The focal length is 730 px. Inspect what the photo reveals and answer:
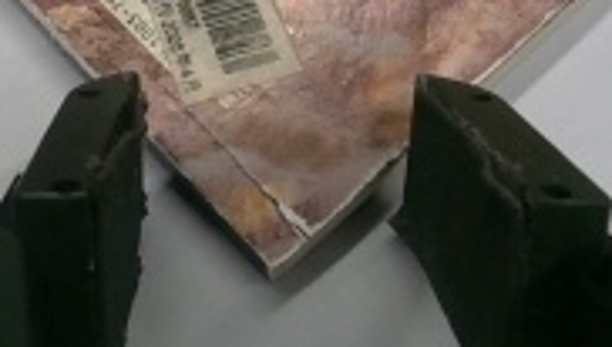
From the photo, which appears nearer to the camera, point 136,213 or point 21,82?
point 136,213

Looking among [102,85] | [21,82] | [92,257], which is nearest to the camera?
[92,257]

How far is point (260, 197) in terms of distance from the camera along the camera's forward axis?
10.4 centimetres

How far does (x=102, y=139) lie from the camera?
77 millimetres

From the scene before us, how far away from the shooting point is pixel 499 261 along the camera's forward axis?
7.5 centimetres

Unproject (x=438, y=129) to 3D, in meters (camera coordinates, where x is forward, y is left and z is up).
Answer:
(0.088, -0.015, 0.005)

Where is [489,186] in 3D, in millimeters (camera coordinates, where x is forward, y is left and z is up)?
(76, -18, -1)

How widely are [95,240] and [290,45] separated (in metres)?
0.05

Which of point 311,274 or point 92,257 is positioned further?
point 311,274

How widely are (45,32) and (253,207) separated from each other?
4.6 cm

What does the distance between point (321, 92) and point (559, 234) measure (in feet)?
0.14

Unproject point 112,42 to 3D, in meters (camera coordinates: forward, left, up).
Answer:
(0.104, 0.029, 0.019)

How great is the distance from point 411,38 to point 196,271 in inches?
1.81

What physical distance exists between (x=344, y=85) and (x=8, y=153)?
0.05 meters

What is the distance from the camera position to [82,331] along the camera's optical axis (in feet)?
0.23

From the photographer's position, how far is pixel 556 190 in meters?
0.07

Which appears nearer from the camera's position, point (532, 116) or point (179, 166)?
point (179, 166)

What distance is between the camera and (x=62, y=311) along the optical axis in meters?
0.07

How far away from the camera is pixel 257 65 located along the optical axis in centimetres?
10.4

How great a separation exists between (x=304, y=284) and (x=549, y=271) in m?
0.04

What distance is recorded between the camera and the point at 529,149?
7.9cm

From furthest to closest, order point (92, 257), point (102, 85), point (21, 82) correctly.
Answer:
1. point (21, 82)
2. point (102, 85)
3. point (92, 257)

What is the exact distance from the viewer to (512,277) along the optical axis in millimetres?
72
